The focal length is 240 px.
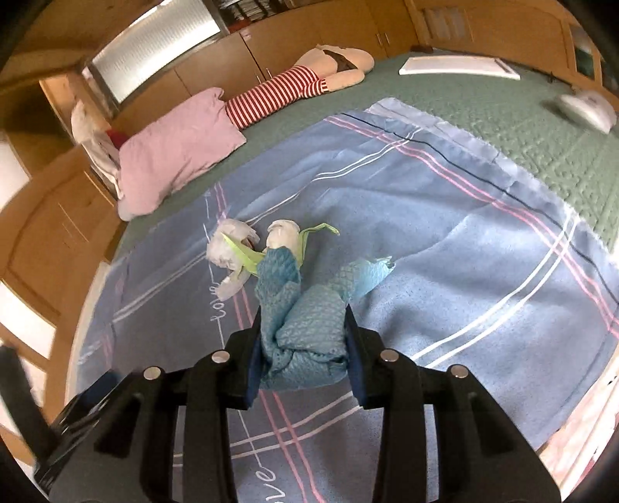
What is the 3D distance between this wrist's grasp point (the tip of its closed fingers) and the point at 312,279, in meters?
0.132

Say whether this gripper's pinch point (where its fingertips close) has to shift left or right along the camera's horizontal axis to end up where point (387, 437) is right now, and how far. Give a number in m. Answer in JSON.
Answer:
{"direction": "right", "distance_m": 0.018}

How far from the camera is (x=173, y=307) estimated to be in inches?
12.98

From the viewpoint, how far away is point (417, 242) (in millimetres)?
234

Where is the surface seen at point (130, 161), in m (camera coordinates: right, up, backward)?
(-0.668, 0.340, -0.675)

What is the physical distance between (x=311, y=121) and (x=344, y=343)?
648 millimetres

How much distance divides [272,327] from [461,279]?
0.599ft

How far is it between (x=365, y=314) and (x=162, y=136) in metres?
0.922

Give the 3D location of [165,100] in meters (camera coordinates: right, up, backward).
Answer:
(-0.759, 0.804, -0.916)

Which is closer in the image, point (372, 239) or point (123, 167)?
point (372, 239)

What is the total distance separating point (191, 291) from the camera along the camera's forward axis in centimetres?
33.6

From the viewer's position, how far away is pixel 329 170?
15.12 inches

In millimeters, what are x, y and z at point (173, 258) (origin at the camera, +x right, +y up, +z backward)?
(-267, -15, -423)

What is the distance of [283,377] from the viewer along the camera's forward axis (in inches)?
3.65

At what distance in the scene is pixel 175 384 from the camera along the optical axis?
0.063 meters

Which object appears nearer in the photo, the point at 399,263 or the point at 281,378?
the point at 281,378

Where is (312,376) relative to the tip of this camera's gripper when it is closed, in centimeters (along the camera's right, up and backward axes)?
(0.1, -1.7, 3.7)

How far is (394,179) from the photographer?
31.0 centimetres

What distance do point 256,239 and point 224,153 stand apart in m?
0.506

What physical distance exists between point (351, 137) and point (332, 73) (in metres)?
0.582

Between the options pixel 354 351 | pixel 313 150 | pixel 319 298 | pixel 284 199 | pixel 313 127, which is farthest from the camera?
pixel 313 127

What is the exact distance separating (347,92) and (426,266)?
2.444 ft

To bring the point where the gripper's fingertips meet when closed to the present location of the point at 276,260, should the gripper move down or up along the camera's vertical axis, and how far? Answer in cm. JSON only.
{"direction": "up", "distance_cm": 3.1}

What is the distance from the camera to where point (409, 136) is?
0.364m

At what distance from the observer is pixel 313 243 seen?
0.966 feet

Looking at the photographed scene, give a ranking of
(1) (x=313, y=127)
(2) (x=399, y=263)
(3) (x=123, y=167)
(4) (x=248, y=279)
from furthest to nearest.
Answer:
1. (3) (x=123, y=167)
2. (1) (x=313, y=127)
3. (4) (x=248, y=279)
4. (2) (x=399, y=263)

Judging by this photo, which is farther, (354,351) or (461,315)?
(461,315)
